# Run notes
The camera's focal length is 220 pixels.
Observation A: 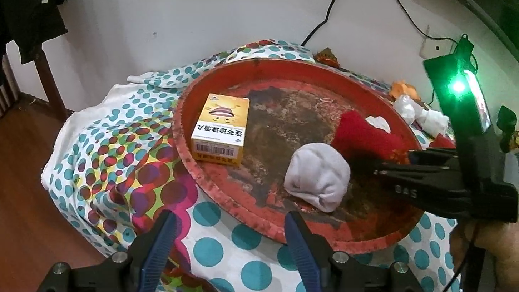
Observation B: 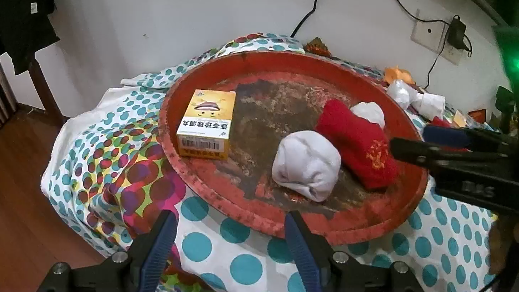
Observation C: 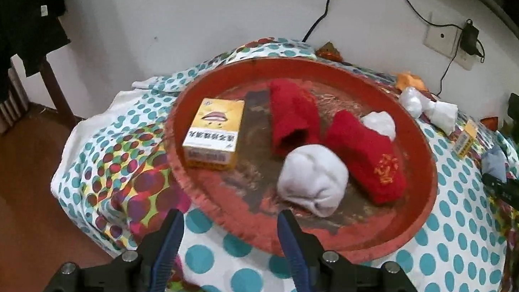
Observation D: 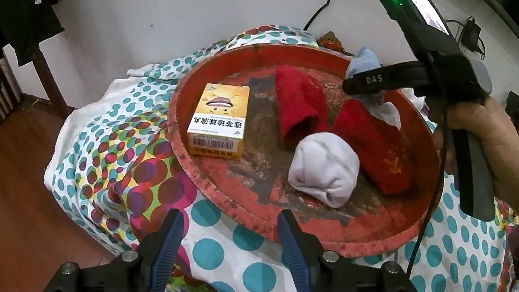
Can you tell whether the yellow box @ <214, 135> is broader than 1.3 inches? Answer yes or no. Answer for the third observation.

yes

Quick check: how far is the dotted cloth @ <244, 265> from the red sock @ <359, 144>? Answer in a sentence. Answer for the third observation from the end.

distance from the dotted cloth @ <244, 265> to the red sock @ <359, 144> is roughly 6.1 inches

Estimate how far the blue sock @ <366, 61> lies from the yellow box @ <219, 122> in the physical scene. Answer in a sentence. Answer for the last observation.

distance from the yellow box @ <219, 122> to the blue sock @ <366, 61> is roughly 7.7 inches

